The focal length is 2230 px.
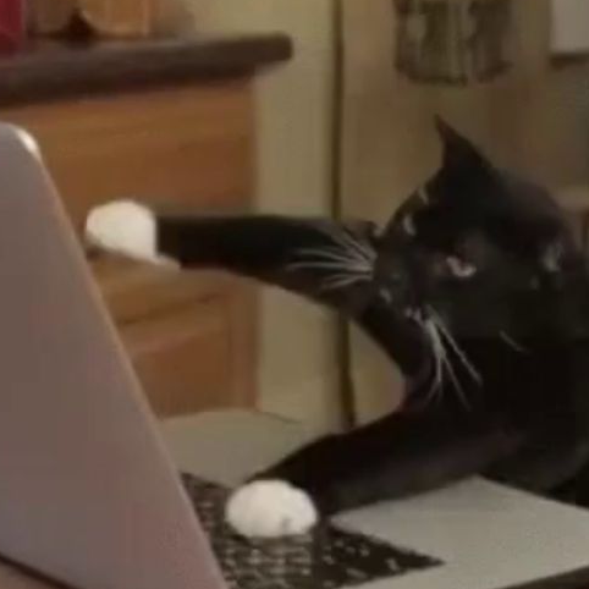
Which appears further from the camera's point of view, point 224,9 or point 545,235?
point 224,9

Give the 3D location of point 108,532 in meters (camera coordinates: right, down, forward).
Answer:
(-0.08, 0.10, 0.90)

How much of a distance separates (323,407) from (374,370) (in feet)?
0.23

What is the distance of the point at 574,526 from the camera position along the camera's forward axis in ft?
3.40

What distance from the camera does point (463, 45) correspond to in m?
2.38

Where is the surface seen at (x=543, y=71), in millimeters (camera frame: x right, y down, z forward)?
(279, -250, 2508)

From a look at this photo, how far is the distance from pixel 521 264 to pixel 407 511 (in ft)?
0.50

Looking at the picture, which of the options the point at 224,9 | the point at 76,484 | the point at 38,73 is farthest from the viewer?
the point at 224,9

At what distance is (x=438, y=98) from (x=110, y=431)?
5.10 feet

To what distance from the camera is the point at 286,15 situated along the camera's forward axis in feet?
7.55

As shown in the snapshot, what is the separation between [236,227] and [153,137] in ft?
3.54

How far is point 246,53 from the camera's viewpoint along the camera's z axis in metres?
2.22

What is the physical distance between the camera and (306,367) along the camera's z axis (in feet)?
7.81

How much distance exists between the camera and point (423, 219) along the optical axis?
3.81 ft

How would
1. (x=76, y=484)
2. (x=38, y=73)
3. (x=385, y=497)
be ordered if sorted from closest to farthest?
(x=76, y=484) < (x=385, y=497) < (x=38, y=73)

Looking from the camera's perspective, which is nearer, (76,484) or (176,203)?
(76,484)

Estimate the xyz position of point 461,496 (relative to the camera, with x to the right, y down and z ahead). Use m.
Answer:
(0.08, 0.10, 1.10)

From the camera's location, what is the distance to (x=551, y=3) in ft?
8.43

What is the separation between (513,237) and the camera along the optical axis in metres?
1.16

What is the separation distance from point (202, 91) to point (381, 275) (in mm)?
1129

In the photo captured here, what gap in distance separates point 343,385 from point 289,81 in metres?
0.33

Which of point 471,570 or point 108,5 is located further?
point 108,5

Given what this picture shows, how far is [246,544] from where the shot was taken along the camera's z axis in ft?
3.29
